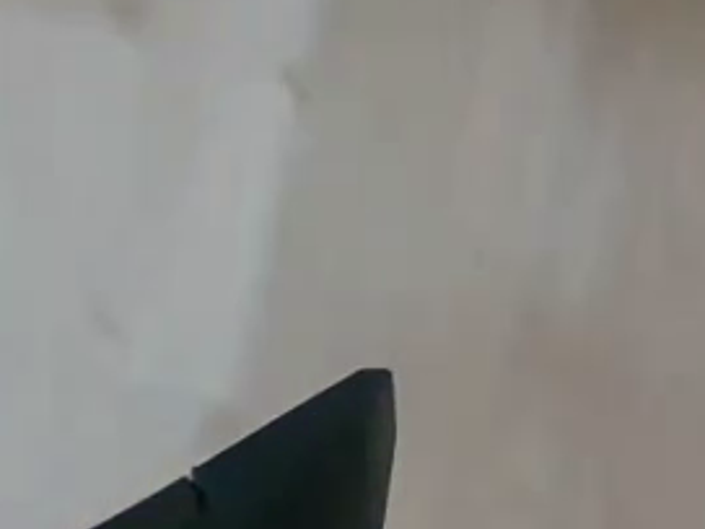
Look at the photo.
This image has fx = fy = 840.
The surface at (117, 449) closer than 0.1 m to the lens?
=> Nope.
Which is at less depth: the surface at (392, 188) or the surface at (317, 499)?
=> surface at (317, 499)
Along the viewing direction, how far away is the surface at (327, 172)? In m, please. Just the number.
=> 0.246
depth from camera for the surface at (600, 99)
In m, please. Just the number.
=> 0.237
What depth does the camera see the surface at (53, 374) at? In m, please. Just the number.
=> 0.252
